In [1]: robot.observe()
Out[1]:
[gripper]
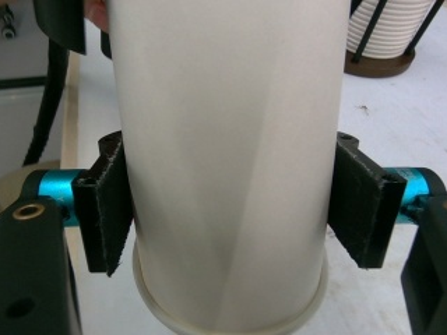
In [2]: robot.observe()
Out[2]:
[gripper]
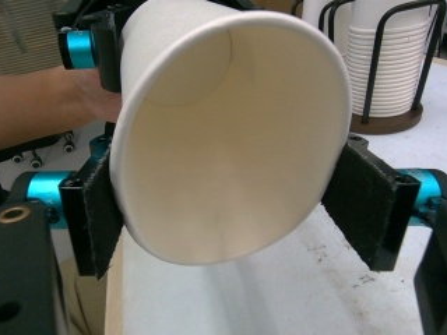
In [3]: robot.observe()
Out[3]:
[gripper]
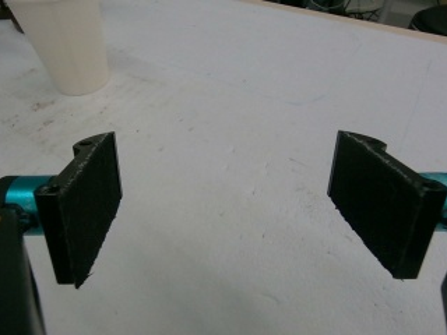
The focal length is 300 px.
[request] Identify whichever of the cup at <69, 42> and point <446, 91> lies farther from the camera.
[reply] point <446, 91>
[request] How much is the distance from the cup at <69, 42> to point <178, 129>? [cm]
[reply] 11.8 cm
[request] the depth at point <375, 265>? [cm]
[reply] 17.4 cm
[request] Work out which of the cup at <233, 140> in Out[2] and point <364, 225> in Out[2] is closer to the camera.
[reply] point <364, 225> in Out[2]
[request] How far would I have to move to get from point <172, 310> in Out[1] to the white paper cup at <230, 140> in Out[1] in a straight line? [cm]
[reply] 6.0 cm
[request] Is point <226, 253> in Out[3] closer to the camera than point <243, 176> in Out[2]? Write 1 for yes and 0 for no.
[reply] 0
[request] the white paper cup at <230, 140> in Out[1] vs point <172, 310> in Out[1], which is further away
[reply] point <172, 310> in Out[1]
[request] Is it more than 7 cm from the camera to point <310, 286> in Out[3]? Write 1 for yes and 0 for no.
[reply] 1
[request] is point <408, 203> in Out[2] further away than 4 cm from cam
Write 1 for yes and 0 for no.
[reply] 1
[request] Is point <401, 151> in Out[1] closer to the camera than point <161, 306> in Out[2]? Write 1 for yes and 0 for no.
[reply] 0
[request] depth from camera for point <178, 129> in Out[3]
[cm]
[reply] 25.1 cm
